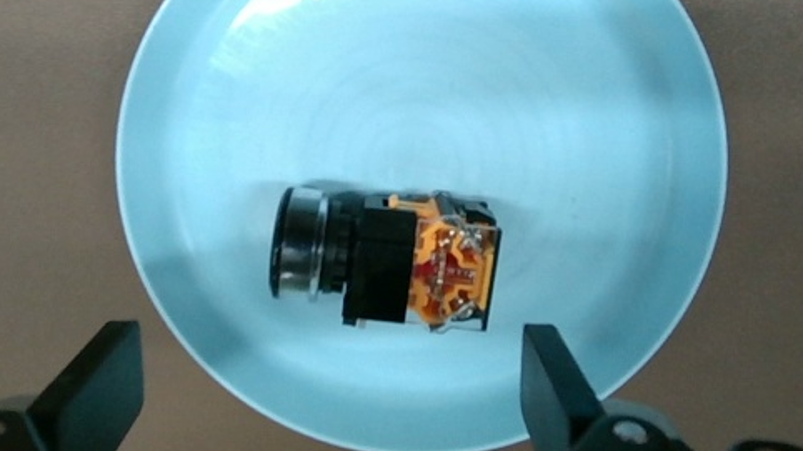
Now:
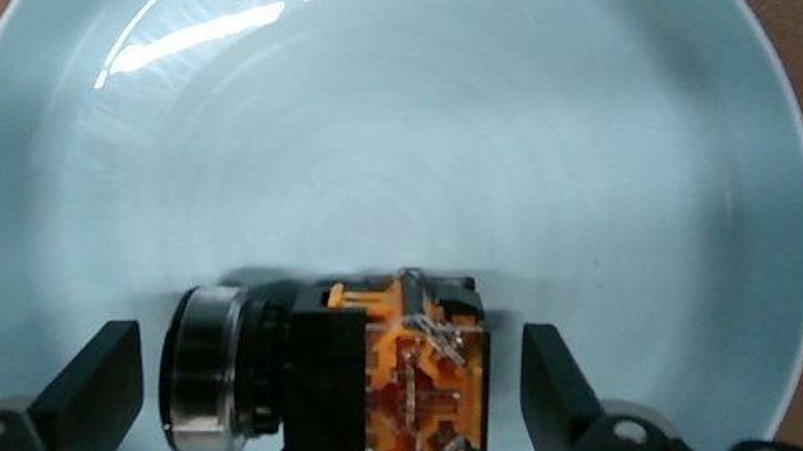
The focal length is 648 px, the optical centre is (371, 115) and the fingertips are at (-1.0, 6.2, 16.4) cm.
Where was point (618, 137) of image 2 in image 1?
[601, 119]
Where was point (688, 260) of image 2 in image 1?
[636, 209]
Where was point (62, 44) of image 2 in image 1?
[209, 4]
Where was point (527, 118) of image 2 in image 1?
[539, 96]
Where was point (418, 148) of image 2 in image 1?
[459, 107]
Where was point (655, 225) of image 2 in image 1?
[617, 183]
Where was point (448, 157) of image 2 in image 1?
[480, 115]
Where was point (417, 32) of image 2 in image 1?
[469, 23]
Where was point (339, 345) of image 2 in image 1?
[397, 232]
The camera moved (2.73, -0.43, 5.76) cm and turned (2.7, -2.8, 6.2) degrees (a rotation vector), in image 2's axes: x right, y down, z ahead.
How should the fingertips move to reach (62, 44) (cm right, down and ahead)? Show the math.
Same point in image 1: (209, 4)
Lens distortion: small
With the camera's turn undone = (209, 4) rotated by (-2.7, 2.8, -6.2) degrees = (234, 52)
Disparity in x = 234 - 62 = 172 px
Pixels from centre = 234 - 371 = -137 px
Depth = (focal length · move right - pixels from centre · move ahead) / disparity = (648 · 2.73 - (-137) · 5.76) / 172 = (1769.04 - (-789.12)) / 172 = 2558.16 / 172 = 14.9 cm
Right of the camera = (x - centre x) · depth / focal length = (62 - 371) · 14.9 / 648 = -7.1 cm
Down from the camera = (y - centre y) · depth / focal length = (44 - 115) · 14.9 / 648 = -1.6 cm
Offset = (right, down, depth) - fingertips = (-7.1, -1.6, 14.9) - (-1.0, 6.2, 16.4) = (-6.1, -7.8, -1.5) cm
Between the fingers? no
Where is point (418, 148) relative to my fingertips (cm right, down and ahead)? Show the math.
Same point in image 1: (459, 107)
Lens distortion: small
With the camera's turn undone = (459, 107) rotated by (-2.7, 2.8, -6.2) degrees = (492, 126)
Disparity in x = 492 - 418 = 74 px
Pixels from centre = 492 - 371 = 121 px
Depth = (focal length · move right - pixels from centre · move ahead) / disparity = (648 · 2.73 - 121 · 5.76) / 74 = (1769.04 - 696.96) / 74 = 1072.08 / 74 = 14.5 cm
Right of the camera = (x - centre x) · depth / focal length = (418 - 371) · 14.5 / 648 = 1.1 cm
Down from the camera = (y - centre y) · depth / focal length = (148 - 115) · 14.5 / 648 = 0.7 cm
Offset = (right, down, depth) - fingertips = (1.1, 0.7, 14.5) - (-1.0, 6.2, 16.4) = (2.1, -5.5, -1.9) cm
Between the fingers? no
